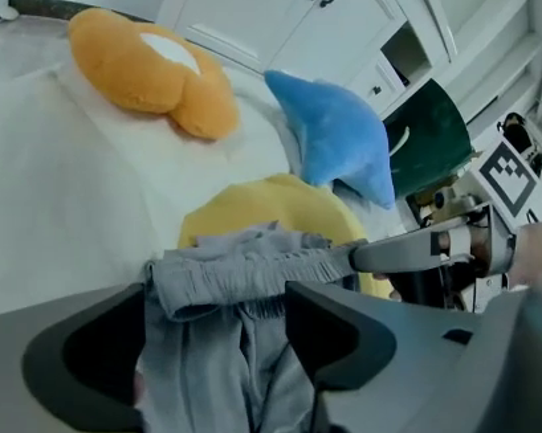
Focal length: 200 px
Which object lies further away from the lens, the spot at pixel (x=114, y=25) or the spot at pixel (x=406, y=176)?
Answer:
The spot at pixel (x=406, y=176)
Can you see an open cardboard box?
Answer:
No
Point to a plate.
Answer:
I can't answer that: there isn't a plate in the photo.
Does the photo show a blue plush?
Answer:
Yes
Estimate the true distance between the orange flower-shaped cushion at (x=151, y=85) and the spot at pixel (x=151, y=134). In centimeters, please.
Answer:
Approximately 6.0 centimeters
